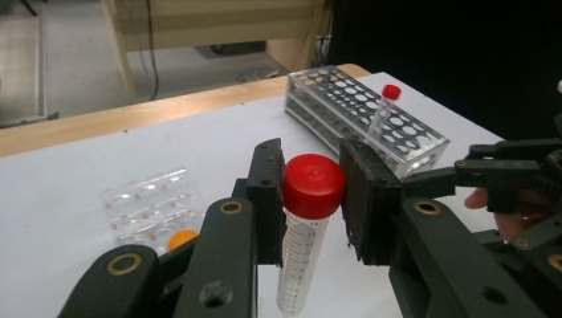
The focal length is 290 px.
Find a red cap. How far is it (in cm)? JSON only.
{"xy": [314, 179], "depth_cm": 9.3}
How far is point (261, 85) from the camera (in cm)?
62.5
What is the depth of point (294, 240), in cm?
10.9
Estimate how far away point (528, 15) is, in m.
0.848
